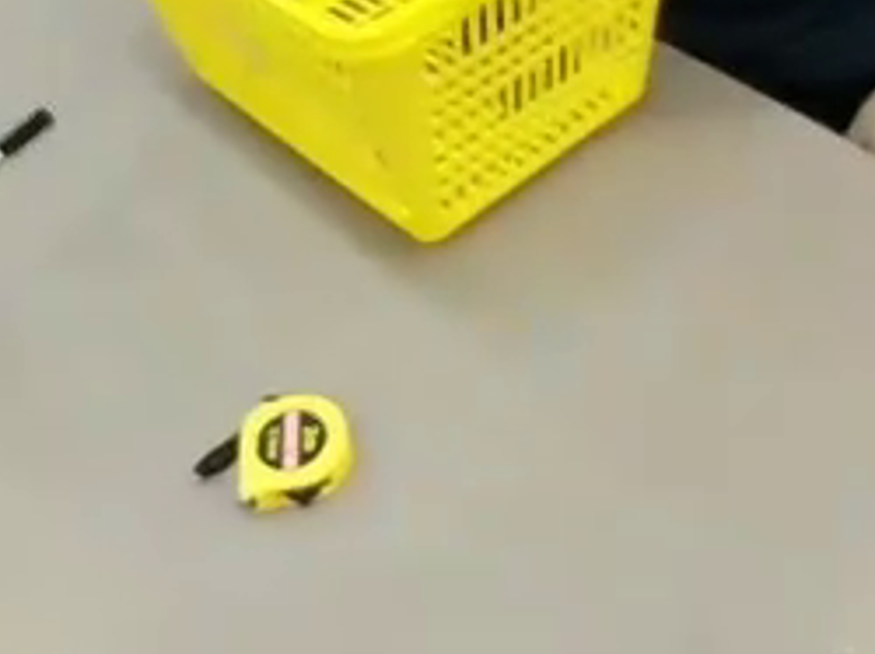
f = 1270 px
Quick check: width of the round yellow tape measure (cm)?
7.0cm
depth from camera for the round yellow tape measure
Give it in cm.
65.3cm
